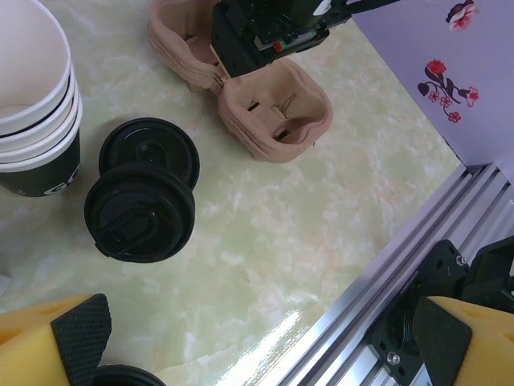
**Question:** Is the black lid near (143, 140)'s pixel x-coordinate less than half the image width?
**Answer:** Yes

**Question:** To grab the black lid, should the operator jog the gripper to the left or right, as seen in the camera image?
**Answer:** Left

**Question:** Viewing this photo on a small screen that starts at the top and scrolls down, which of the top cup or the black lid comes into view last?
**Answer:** The black lid

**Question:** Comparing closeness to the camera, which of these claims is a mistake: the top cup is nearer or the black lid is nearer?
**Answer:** The black lid is nearer

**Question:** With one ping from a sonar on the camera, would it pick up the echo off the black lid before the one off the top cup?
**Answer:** No

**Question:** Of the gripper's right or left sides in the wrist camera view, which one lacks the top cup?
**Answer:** Right

